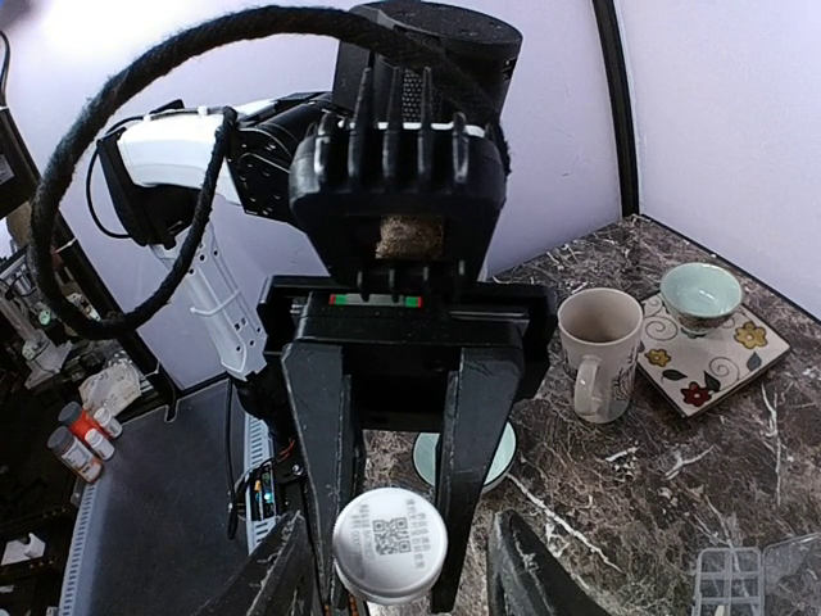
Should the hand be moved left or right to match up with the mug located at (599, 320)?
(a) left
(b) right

(b) right

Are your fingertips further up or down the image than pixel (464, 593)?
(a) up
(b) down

(a) up

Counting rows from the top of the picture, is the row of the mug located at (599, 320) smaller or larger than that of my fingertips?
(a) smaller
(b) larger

(a) smaller

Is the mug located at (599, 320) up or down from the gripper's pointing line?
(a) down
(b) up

(a) down

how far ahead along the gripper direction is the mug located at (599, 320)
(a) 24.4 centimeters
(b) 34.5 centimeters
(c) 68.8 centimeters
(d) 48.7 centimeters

(b) 34.5 centimeters

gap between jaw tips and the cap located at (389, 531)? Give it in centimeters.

0.6 centimeters.

